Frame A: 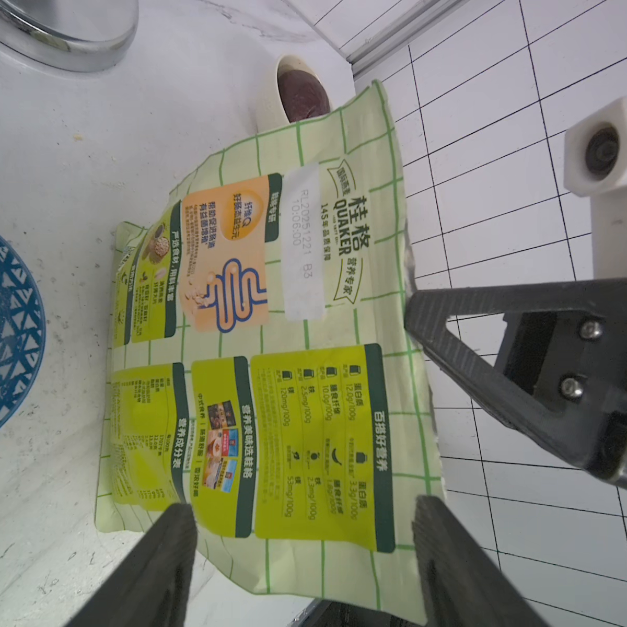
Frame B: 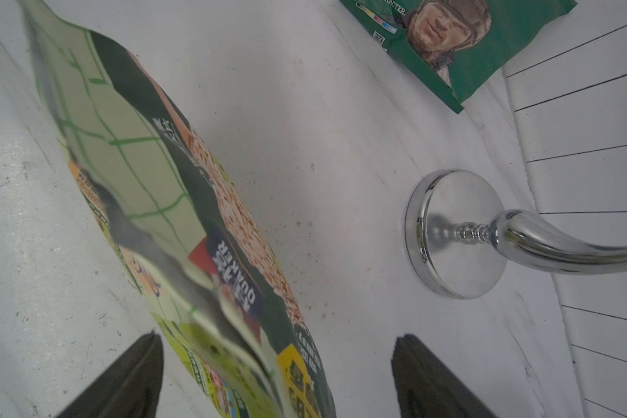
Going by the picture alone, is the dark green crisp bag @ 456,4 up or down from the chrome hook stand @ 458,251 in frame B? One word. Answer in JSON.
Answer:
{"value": "up"}
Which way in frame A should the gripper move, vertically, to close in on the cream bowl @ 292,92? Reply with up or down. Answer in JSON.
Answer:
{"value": "up"}
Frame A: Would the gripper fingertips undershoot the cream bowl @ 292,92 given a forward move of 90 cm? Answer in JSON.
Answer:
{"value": false}
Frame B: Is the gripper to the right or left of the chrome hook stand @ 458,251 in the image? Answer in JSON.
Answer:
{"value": "left"}
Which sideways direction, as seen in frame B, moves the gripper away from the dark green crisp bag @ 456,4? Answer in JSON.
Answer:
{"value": "left"}
